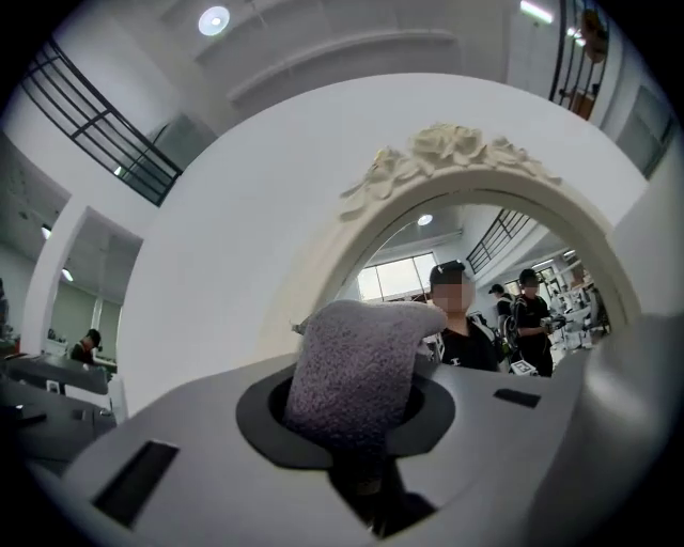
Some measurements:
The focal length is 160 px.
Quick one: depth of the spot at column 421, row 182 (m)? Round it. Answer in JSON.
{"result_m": 0.15}

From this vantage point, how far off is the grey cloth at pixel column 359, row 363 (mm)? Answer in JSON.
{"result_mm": 68}

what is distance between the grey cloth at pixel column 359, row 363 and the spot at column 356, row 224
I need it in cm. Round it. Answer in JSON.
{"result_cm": 12}

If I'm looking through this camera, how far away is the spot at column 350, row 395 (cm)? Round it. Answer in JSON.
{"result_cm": 6}

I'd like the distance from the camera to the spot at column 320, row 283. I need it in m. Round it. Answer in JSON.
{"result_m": 0.14}

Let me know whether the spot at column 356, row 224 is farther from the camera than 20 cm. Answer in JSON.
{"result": false}

